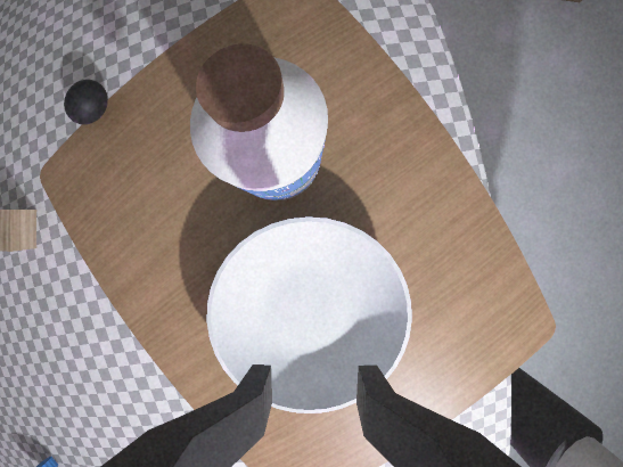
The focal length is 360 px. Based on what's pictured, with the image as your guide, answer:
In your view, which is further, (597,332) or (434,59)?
(597,332)

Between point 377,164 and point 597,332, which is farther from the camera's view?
point 597,332

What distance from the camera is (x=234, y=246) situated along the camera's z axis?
0.271 metres

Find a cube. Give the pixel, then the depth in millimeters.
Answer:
[11, 229], 234 millimeters

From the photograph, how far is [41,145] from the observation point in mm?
265

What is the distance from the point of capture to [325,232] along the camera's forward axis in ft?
0.806

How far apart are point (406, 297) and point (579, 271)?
3.382ft

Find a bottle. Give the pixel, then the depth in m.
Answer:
(248, 105), 0.113 m

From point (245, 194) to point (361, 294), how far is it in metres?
0.117

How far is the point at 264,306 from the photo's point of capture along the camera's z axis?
0.880ft

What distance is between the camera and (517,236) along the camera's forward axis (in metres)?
0.896

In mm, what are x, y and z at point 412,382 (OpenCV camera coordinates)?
(87, 125, 276)

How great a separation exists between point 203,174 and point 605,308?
4.255ft

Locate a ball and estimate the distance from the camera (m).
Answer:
[85,101], 0.230 m

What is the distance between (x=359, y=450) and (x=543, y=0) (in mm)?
1393

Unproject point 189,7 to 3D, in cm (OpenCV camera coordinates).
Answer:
(-10.7, -20.4, 26.2)

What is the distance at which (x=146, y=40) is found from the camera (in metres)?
0.263

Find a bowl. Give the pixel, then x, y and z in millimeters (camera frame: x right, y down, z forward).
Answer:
[309,311], at (-2, 60, 269)

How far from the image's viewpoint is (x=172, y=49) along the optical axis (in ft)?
0.865

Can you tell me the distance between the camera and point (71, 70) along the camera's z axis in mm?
263
